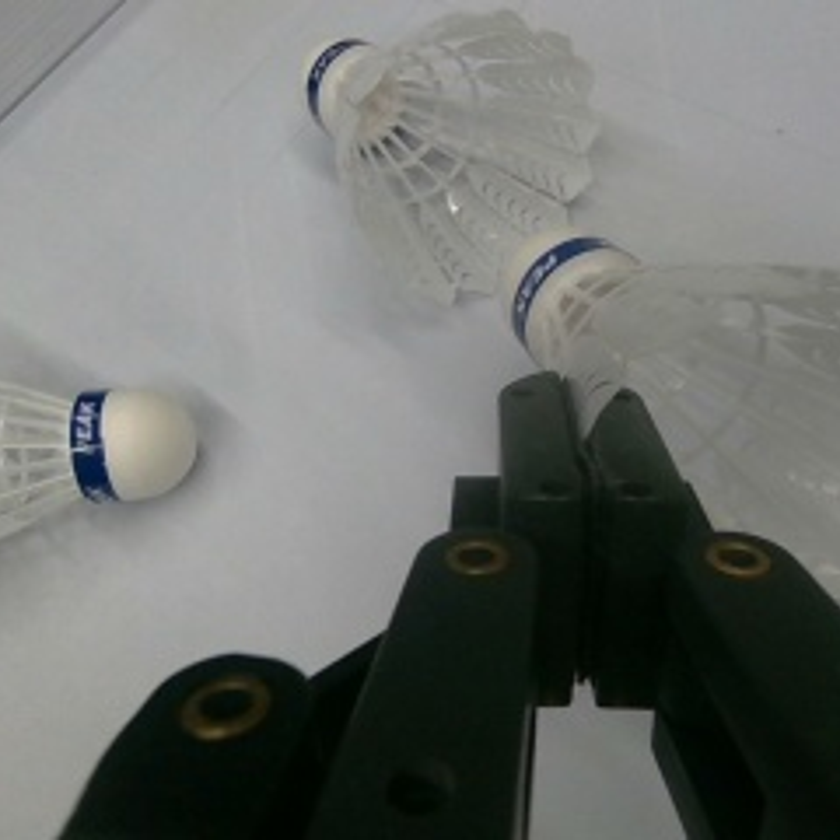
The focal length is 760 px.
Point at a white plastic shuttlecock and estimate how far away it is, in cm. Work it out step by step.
Pixel: (456, 117)
Edge pixels: (345, 183), (597, 124)
Span in pixels = sqrt((597 - 345)**2 + (183 - 124)**2) = 259 px
True span ~ 6.3 cm
Depth = focal length * true span / span in pixels = 760 * 6.3 / 259 = 18.5 cm
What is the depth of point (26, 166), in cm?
23.2
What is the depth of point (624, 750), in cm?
14.5
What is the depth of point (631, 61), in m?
0.20
